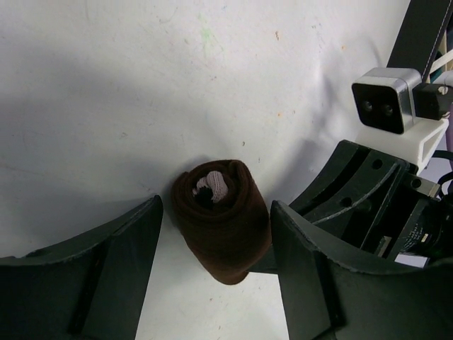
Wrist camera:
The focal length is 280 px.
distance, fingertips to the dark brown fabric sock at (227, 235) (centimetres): 2
